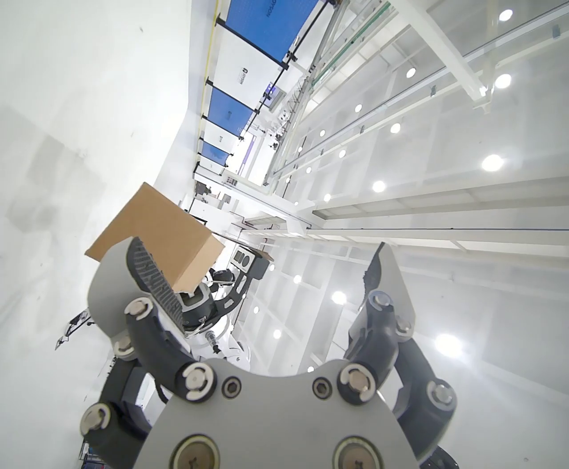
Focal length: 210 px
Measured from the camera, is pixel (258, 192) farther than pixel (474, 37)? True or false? True
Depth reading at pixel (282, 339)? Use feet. 22.0
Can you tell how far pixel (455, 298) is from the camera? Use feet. 12.2
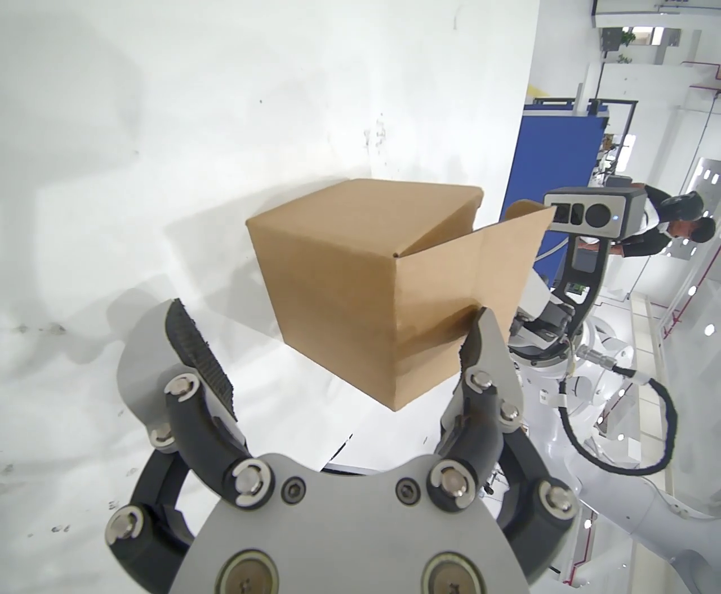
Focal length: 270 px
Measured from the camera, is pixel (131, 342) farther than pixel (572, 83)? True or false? False
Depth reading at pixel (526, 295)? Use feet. 0.6
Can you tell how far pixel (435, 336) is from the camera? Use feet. 0.4
